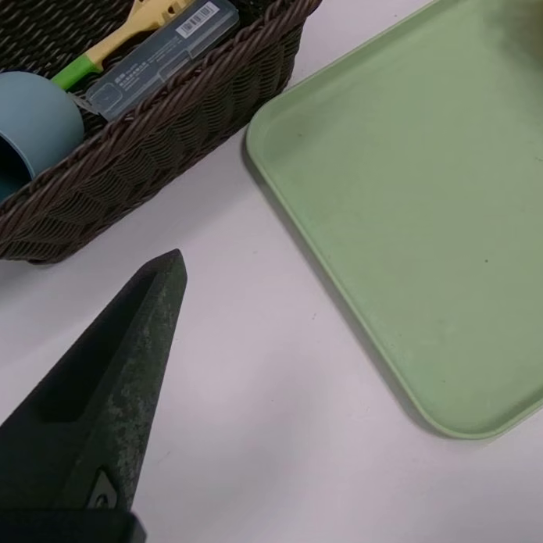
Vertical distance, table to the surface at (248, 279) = 0.0 cm
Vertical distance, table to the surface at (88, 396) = 23.7 cm
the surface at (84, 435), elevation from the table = 24.1 cm
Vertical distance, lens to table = 31.0 cm
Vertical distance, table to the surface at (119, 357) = 23.1 cm
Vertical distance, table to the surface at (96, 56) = 3.1 cm
